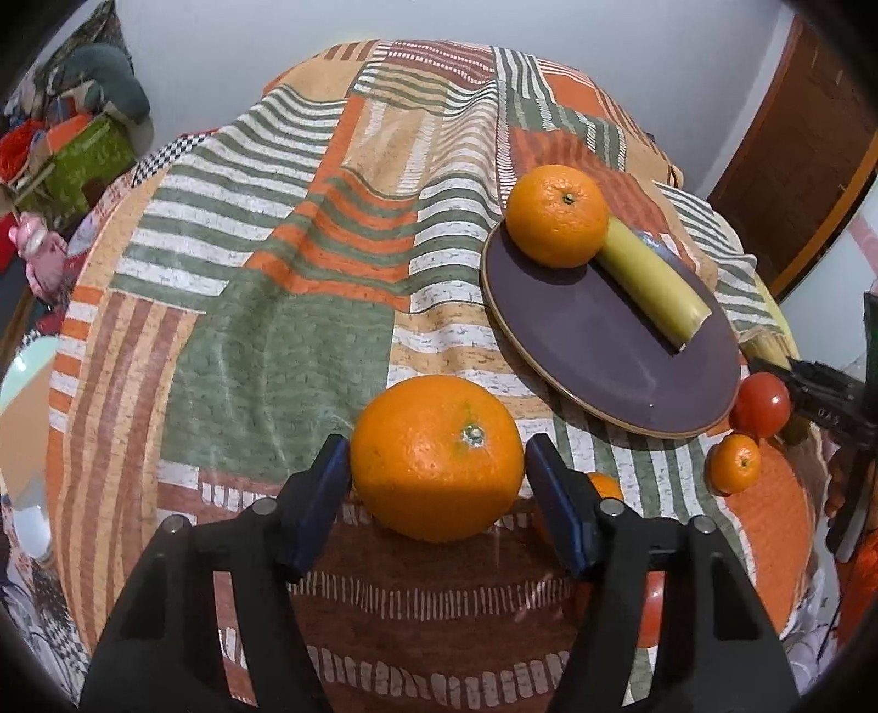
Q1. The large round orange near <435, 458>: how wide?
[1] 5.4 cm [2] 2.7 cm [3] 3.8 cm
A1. 1

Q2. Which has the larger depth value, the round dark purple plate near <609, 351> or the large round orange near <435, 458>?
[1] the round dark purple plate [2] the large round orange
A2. 1

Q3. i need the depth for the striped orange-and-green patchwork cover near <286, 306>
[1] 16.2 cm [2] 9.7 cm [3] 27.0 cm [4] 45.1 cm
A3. 1

